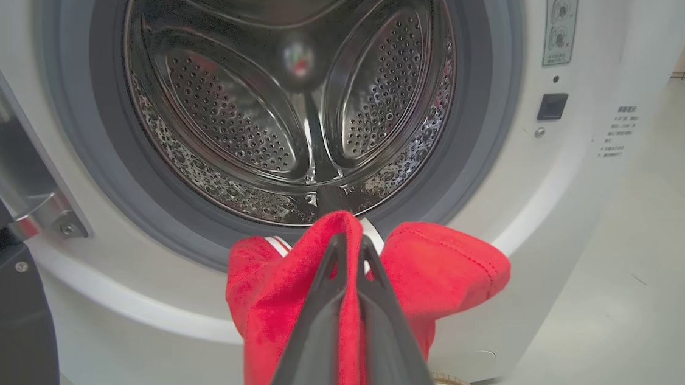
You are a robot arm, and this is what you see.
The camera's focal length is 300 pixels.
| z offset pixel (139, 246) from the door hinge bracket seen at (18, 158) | 6.3cm |
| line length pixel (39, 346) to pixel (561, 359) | 64.8cm |
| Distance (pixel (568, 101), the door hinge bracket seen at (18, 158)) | 36.9cm |
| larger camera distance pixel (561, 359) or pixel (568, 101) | Pixel (561, 359) |
